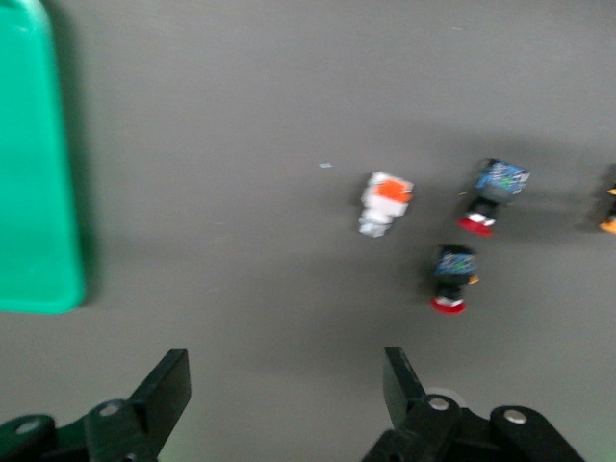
fingers to the green tray at x=41, y=276 forward along the tool axis ... 27 cm
the green tray at x=41, y=276 horizontal offset from tool tip ... 30 cm to the left
